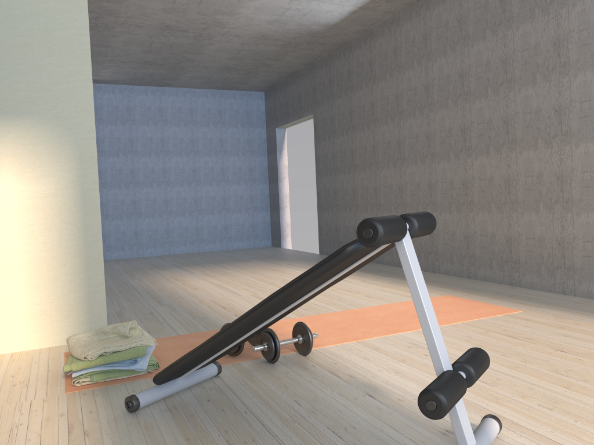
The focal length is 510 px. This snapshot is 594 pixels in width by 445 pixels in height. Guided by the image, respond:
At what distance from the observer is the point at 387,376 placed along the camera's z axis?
7.56 feet

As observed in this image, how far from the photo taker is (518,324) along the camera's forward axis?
122 inches

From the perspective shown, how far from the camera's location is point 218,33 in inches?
234

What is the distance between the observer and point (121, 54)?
657 cm

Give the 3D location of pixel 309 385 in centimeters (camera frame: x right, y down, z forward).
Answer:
(5, 71, 223)

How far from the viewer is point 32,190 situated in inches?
118

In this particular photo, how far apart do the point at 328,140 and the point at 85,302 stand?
15.2 feet

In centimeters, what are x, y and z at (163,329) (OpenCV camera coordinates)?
(-87, 70, 336)

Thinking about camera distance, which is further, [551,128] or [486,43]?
[486,43]

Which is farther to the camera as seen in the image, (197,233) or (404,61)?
(197,233)

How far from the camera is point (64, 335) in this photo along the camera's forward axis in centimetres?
309

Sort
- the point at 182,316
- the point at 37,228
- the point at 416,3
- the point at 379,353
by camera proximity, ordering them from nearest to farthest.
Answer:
the point at 379,353
the point at 37,228
the point at 182,316
the point at 416,3

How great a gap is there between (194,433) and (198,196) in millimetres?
7138

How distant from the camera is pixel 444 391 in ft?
4.40

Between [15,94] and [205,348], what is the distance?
2070 mm

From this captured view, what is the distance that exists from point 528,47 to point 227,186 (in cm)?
580

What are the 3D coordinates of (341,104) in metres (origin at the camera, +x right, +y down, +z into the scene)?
(0.59, -1.55, 6.73)

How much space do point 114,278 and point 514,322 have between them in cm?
444

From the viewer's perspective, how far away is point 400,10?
5.44m

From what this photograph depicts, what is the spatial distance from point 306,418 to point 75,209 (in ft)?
6.55

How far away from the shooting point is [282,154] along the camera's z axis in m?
8.86

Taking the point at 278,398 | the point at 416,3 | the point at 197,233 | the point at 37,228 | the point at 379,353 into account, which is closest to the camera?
the point at 278,398

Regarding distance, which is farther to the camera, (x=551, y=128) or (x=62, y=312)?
(x=551, y=128)
